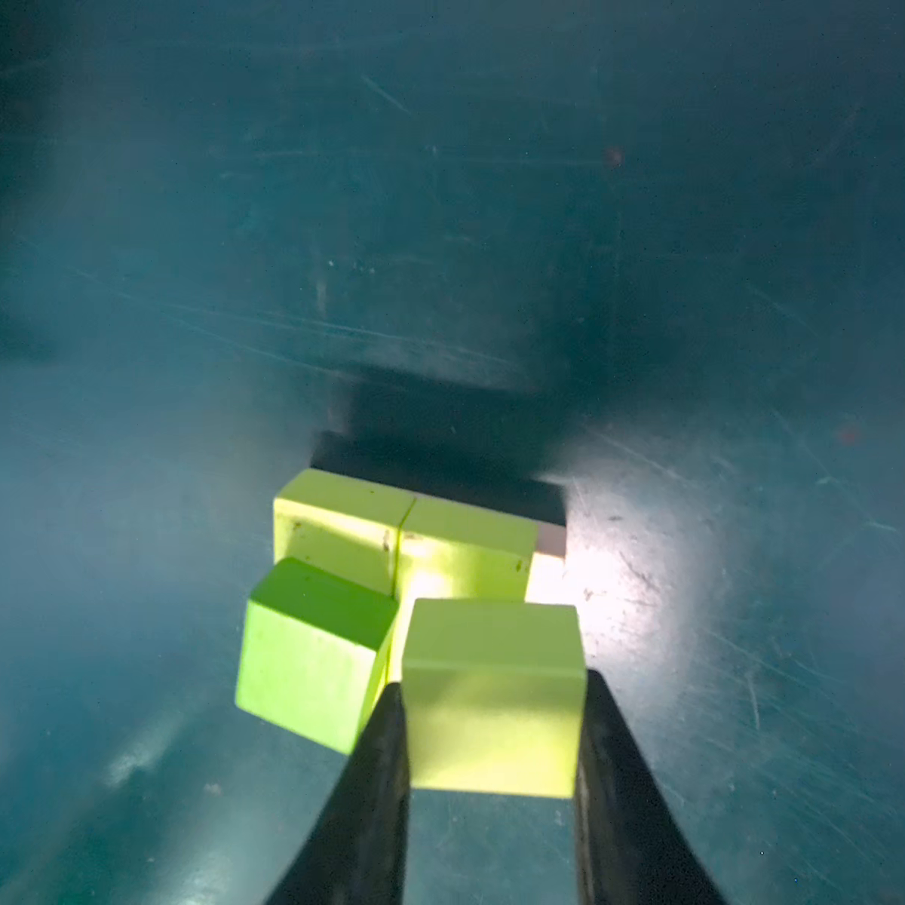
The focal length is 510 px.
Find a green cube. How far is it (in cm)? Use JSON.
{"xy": [340, 516], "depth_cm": 11.3}
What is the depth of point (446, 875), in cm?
19.0
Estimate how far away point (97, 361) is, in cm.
14.9
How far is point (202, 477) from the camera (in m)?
0.154
